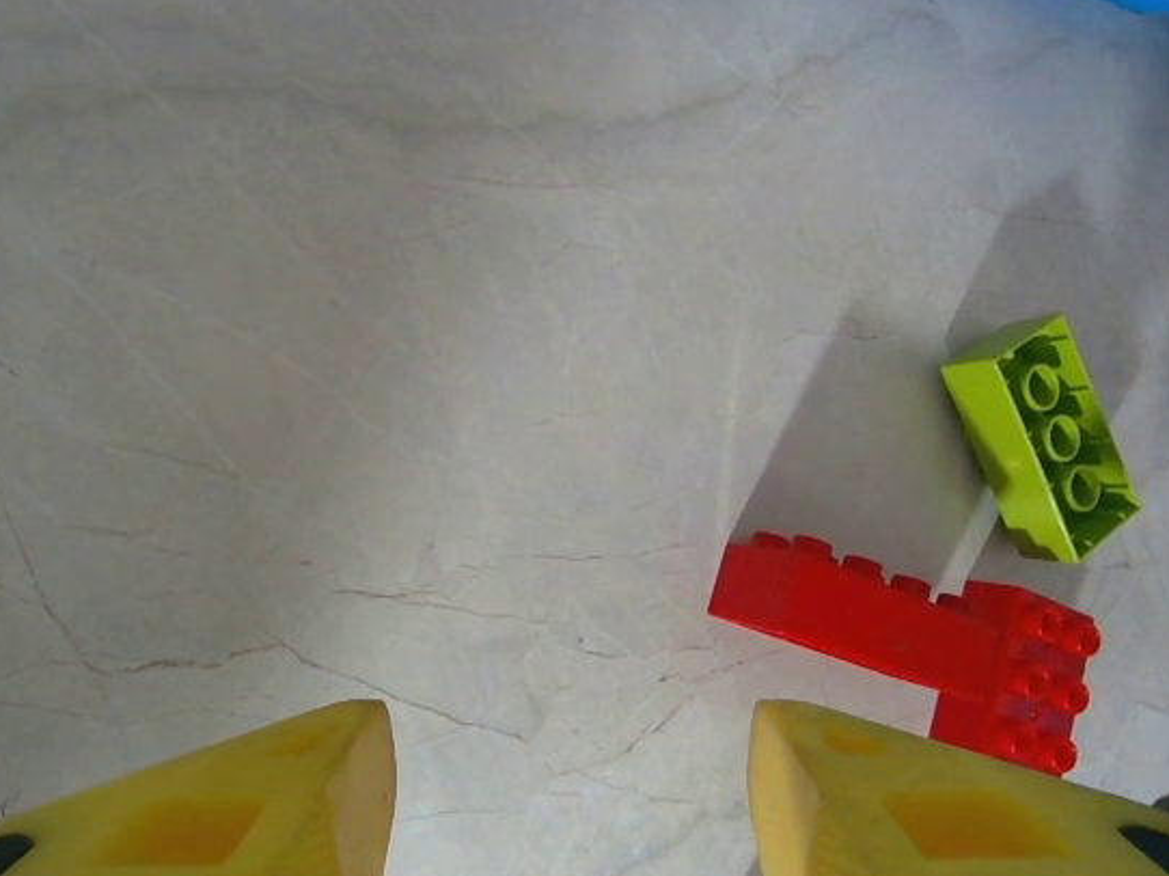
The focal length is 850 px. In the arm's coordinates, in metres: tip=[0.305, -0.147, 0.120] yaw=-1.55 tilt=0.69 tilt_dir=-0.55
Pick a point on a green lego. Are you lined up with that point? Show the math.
Green lego: at (1042, 436)
Where the gripper would land if lowered vertically: (379, 635)
Error right in the image ≈ 0.176 m
Error up in the image ≈ 0.046 m
Image right, in the arm's axes = (cos(yaw), sin(yaw)) = (cos(-1.55), sin(-1.55)) = (0.021, -1.000)
Image up, in the arm's axes = (-sin(yaw), cos(yaw)) = (1.000, 0.021)
Move = error right · image right + error up · image up = 0.176 · (0.021, -1.000) + 0.046 · (1.000, 0.021) = (0.050, -0.175) m
Goal = tip + move = (0.305, -0.147) + (0.050, -0.175) = (0.355, -0.322) m
Length of the move = √(0.050² + (-0.175)²) = 0.182 m
Lined up (within 0.02 m)? 0.182 ≥ 0.02, so no
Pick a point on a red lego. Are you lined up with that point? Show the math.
Red lego: at (902, 631)
Where the gripper would land if lowered vertically: (379, 635)
Error right in the image ≈ 0.115 m
Error up in the image ≈ -0.002 m
Image right, in the arm's axes = (cos(yaw), sin(yaw)) = (cos(-1.55), sin(-1.55)) = (0.021, -1.000)
Image up, in the arm's axes = (-sin(yaw), cos(yaw)) = (1.000, 0.021)
Move = error right · image right + error up · image up = 0.115 · (0.021, -1.000) + (-0.002) · (1.000, 0.021) = (0.000, -0.115) m
Goal = tip + move = (0.305, -0.147) + (0.000, -0.115) = (0.305, -0.262) m
Length of the move = √(0.000² + (-0.115)²) = 0.115 m
Lined up (within 0.02 m)? 0.115 ≥ 0.02, so no
